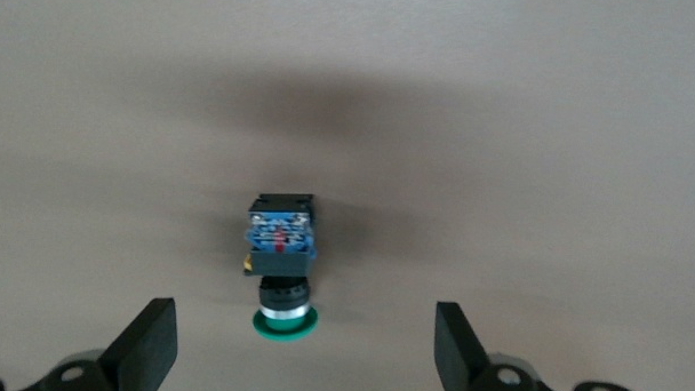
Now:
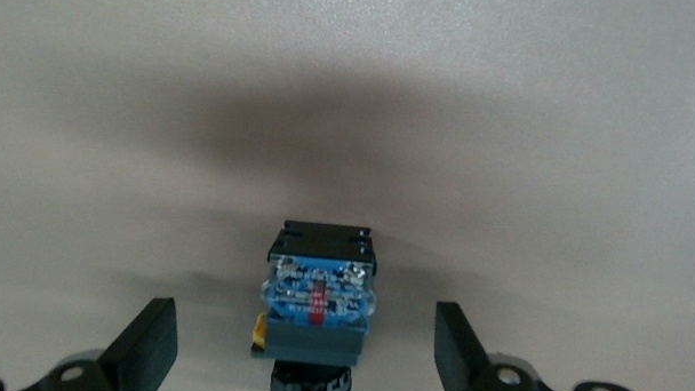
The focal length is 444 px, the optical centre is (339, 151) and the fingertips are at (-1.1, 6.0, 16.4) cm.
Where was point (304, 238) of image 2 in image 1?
[269, 202]
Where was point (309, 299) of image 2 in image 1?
[273, 237]
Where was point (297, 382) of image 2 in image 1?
[272, 288]
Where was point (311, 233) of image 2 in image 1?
[273, 199]
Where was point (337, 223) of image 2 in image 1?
[292, 192]
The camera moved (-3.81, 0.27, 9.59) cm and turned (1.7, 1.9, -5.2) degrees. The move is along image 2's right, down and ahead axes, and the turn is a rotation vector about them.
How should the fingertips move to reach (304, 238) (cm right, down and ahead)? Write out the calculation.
In image 1: (269, 202)
Lens distortion: small
Corrected for the turn = (269, 202) rotated by (-1.7, -1.9, 5.2) degrees = (249, 208)
Shift in x = 249 − 304 = -55 px
Pixels from centre = 249 − 339 = -90 px
Depth = (focal length × move right − pixels from centre × move ahead) ÷ shift = (444 × (-3.81) − (-90) × 9.59) ÷ (-55) = (-1691.64 − (-863.1)) ÷ (-55) = -828.54 ÷ (-55) = 15.1 cm
Right of the camera = (x − centre x) × depth ÷ focal length = (304 − 339) × 15.1 ÷ 444 = -1.2 cm
Down from the camera = (y − centre y) × depth ÷ focal length = (238 − 151) × 15.1 ÷ 444 = 3.0 cm
Offset = (right, down, depth) − fingertips = (-1.2, 3.0, 15.1) − (-1.1, 6.0, 16.4) = (-0.1, -3.0, -1.3) cm
Between the fingers? no
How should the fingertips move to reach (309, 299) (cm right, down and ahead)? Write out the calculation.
In image 1: (273, 237)
Lens distortion: small
Corrected for the turn = (273, 237) rotated by (-1.7, -1.9, 5.2) degrees = (249, 244)
Shift in x = 249 − 309 = -60 px
Pixels from centre = 249 − 339 = -90 px
Depth = (focal length × move right − pixels from centre × move ahead) ÷ shift = (444 × (-3.81) − (-90) × 9.59) ÷ (-60) = (-1691.64 − (-863.1)) ÷ (-60) = -828.54 ÷ (-60) = 13.8 cm
Right of the camera = (x − centre x) × depth ÷ focal length = (309 − 339) × 13.8 ÷ 444 = -0.9 cm
Down from the camera = (y − centre y) × depth ÷ focal length = (299 − 151) × 13.8 ÷ 444 = 4.6 cm
Offset = (right, down, depth) − fingertips = (-0.9, 4.6, 13.8) − (-1.1, 6.0, 16.4) = (0.2, -1.4, -2.6) cm
Between the fingers? maybe
